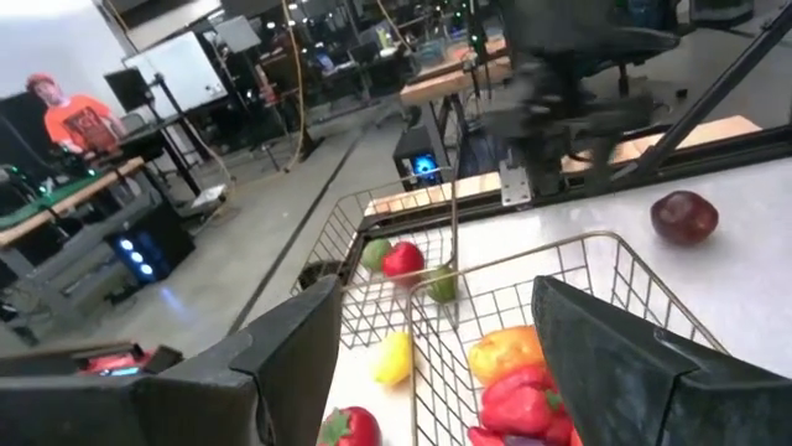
Does the yellow lemon seen at x=391, y=364 exceed the width that fits between gripper fingers opened to 9 centimeters?
No.

The yellow lemon seen at x=391, y=364 is the destination. Which way should the red fruit seen at x=683, y=212 be pushed: left or right?
Left.

right or left: where does the red fruit seen at x=683, y=212 have to go to get to the red tomato seen at x=350, y=428?
Left.

To bring the red tomato seen at x=350, y=428 over to the red fruit seen at x=683, y=212, does the robot need to move it down or up in the image?
Up.

Where is the red fruit seen at x=683, y=212 vertically in the frame compared to the yellow lemon seen at x=391, y=364, up or down?
Up.

